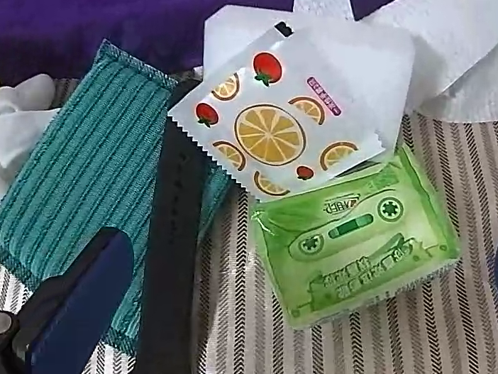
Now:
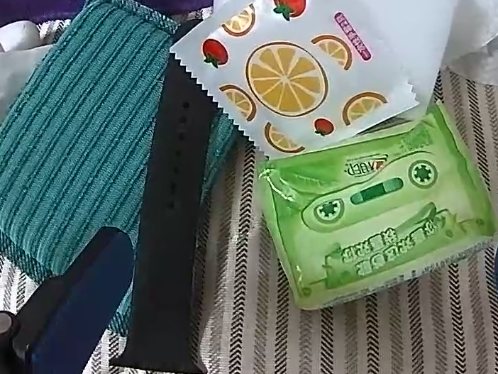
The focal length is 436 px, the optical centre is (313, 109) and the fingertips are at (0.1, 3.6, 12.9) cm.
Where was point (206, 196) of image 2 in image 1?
[204, 235]
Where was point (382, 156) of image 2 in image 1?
[355, 195]
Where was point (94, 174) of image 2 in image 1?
[107, 217]
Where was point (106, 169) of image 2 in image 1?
[117, 213]
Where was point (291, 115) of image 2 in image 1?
[276, 164]
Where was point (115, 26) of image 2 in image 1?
[123, 84]
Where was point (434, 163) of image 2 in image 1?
[400, 199]
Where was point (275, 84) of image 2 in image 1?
[260, 139]
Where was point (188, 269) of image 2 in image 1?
[189, 296]
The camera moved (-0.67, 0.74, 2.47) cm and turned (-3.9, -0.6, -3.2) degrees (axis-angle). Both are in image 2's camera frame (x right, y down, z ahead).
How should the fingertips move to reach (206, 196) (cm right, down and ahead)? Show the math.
Match in image 1: (204, 235)
Lens distortion: small
Without the rotation = (204, 235) rotated by (3.9, 0.6, 3.2) degrees = (205, 197)
Shift in x = 205 − 206 = -1 px, too small to triangulate
Estimated depth ≈ 16.3 cm
Right of the camera ≈ -4.2 cm
Down from the camera ≈ 3.4 cm
Offset = (right, down, depth) − fingertips = (-4.2, 3.4, 16.3) − (0.1, 3.6, 12.9) = (-4.3, -0.2, 3.4) cm
Would closing now pinch that exact spot? no
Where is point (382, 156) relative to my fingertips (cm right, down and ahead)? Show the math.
Match in image 1: (355, 195)
Lens distortion: small
Without the rotation = (355, 195) rotated by (3.9, 0.6, 3.2) degrees = (355, 167)
Shift in x = 355 − 382 = -27 px
Pixels from centre = 355 − 313 = 42 px
Depth = (focal length × move right − pixels from centre × move ahead) ÷ shift = (436 × (-0.67) − 42 × 2.47) ÷ (-27) = (-292.12 − 103.74) ÷ (-27) = -395.86 ÷ (-27) = 14.7 cm
Right of the camera = (x − centre x) × depth ÷ focal length = (382 − 313) × 14.7 ÷ 436 = 2.3 cm
Down from the camera = (y − centre y) × depth ÷ focal length = (156 − 109) × 14.7 ÷ 436 = 1.6 cm
Offset = (right, down, depth) − fingertips = (2.3, 1.6, 14.7) − (0.1, 3.6, 12.9) = (2.2, -2.0, 1.8) cm
Would closing now pinch that exact spot? no
